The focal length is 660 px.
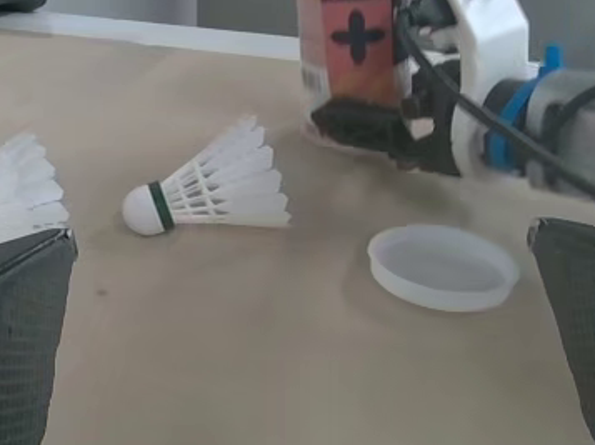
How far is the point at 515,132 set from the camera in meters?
0.29

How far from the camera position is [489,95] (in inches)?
12.69

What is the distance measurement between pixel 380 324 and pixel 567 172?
102 mm

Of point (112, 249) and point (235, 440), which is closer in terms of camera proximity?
point (235, 440)

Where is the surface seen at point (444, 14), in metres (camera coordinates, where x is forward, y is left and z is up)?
(0.326, -0.071, 0.102)

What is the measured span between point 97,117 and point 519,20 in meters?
0.27

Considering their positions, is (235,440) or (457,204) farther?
(457,204)

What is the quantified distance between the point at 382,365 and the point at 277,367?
0.04m

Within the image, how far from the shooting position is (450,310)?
0.904ft

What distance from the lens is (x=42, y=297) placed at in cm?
8.3

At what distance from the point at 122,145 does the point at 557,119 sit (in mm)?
246

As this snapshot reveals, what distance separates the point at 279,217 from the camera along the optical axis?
0.32 m

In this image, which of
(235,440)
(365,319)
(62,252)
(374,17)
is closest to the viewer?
(62,252)

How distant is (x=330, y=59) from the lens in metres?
0.38

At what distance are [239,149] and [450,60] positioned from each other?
0.380 ft

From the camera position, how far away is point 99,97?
19.12 inches

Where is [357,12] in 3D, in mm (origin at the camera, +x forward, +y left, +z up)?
(361, -32, 115)

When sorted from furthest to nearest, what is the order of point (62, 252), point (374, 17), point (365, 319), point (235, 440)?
point (374, 17), point (365, 319), point (235, 440), point (62, 252)

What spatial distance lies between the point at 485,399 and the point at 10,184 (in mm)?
207

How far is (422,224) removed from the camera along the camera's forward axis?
0.34m

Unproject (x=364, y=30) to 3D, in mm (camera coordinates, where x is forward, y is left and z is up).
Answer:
(365, -36, 106)

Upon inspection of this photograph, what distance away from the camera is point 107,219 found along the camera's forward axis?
31.6 centimetres

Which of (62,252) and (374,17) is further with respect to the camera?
(374,17)
